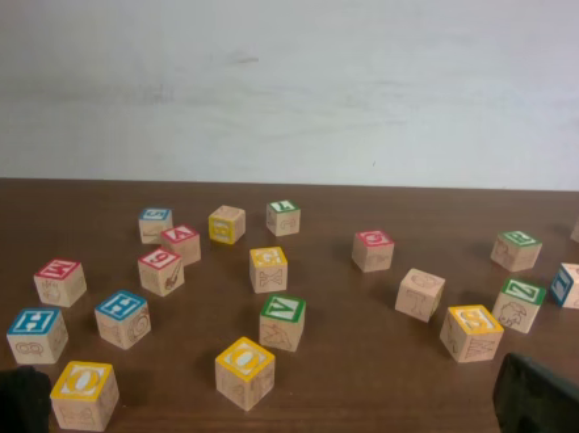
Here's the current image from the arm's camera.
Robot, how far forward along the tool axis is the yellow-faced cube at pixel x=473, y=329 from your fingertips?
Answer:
roughly 18.7 centimeters
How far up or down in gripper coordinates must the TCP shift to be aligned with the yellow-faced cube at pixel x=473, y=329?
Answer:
13.2 centimeters down
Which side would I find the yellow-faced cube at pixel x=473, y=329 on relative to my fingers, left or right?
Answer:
right
